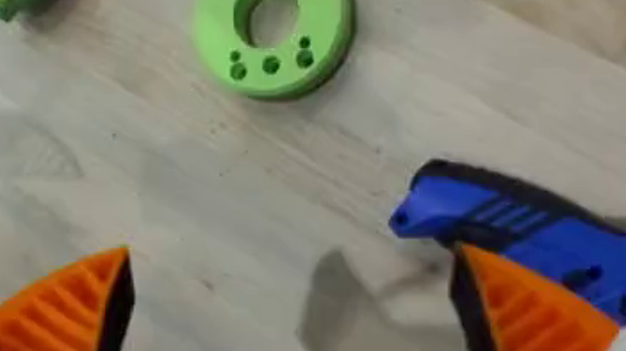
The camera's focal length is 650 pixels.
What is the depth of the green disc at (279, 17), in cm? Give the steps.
True size ≈ 8.9 cm
Edges: (195, 17), (352, 17)
Apparent size = 352 - 195 = 157 px
Depth = focal length · true size / apparent size = 650 · 8.9 / 157 = 36.8 cm
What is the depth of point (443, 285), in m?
0.35
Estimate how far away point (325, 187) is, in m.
0.36
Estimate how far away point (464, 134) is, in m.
0.34
